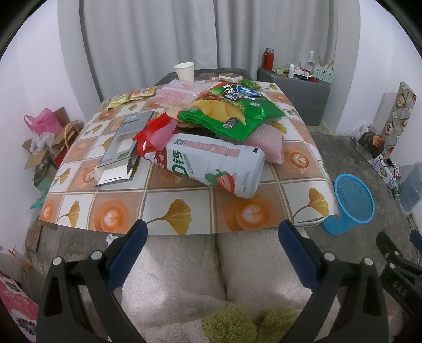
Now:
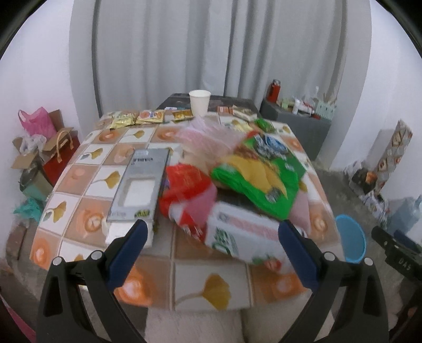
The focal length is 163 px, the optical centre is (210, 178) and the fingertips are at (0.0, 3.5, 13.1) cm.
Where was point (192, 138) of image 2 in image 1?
[165, 95]
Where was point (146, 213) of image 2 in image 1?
[126, 154]
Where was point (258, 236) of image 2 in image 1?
[207, 152]
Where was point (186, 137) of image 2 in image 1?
[161, 95]
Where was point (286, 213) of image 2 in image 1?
[242, 136]
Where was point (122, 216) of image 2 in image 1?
[109, 161]
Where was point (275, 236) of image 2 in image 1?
[223, 151]
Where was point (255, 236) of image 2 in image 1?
[205, 152]
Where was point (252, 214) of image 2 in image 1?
[206, 138]
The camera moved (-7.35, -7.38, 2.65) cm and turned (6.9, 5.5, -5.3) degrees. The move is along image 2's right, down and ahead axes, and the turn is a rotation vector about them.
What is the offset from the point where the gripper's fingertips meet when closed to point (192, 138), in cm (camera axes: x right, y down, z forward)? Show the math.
In image 1: (165, 95)
Lens distortion: too large to triangulate
Depth ≈ 26.8 cm
Right of the camera = (x - centre x) · depth / focal length = (192 - 210) · 26.8 / 163 = -3.0 cm
Down from the camera = (y - centre y) · depth / focal length = (138 - 178) · 26.8 / 163 = -6.6 cm
From the fingertips = (right, down, depth) - fingertips = (-3.0, -6.6, 26.8) - (0.0, 3.5, 13.1) = (-3.0, -10.1, 13.7) cm
Between the fingers? no
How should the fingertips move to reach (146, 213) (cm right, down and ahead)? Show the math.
In image 1: (126, 154)
Lens distortion: too large to triangulate
Depth ≈ 20.9 cm
Right of the camera ≈ -8.9 cm
Down from the camera ≈ 4.8 cm
From the fingertips = (right, down, depth) - fingertips = (-8.9, 4.8, 20.9) - (0.0, 3.5, 13.1) = (-8.9, 1.3, 7.8) cm
Between the fingers? no
